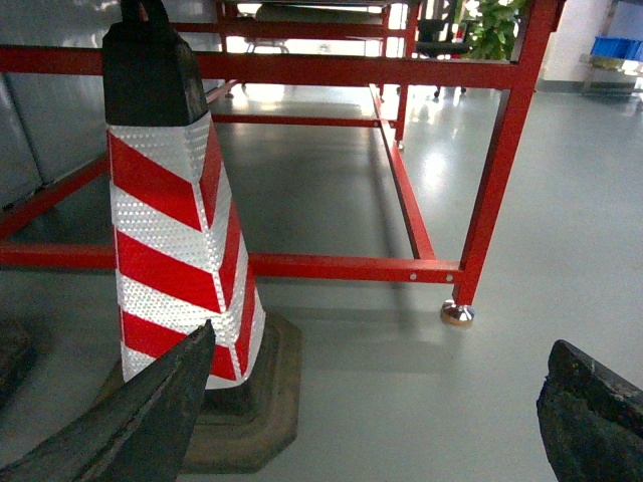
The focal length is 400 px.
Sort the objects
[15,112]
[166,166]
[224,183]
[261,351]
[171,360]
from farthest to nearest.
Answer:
[15,112]
[261,351]
[224,183]
[166,166]
[171,360]

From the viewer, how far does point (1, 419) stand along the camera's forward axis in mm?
685

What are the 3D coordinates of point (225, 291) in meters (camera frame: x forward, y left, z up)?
(0.576, 0.149, -0.061)

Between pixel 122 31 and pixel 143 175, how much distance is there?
160mm

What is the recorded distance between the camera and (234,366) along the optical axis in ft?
2.044

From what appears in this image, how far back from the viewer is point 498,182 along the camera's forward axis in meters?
0.750

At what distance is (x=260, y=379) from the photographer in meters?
0.718

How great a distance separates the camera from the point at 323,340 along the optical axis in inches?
34.45

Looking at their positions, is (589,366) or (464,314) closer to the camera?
(589,366)

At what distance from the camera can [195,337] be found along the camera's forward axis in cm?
10.6

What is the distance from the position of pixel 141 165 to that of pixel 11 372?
1.725ft

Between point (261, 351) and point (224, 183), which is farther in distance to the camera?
point (261, 351)

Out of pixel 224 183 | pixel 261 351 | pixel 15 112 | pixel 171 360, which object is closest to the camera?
pixel 171 360

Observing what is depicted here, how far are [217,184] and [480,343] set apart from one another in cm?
65.6

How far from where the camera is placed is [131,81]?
45.7 centimetres

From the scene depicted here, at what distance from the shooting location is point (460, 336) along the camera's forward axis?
898 millimetres

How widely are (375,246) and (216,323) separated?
69.8 cm

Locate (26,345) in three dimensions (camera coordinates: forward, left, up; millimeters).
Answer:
(763, 579, -185)

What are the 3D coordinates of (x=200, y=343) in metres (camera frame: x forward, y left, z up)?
(0.104, 0.033, -0.024)

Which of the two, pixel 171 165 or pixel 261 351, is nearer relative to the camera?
pixel 171 165

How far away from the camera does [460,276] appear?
0.872m

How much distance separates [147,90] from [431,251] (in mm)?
678

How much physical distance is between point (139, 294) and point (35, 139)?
40.96 inches
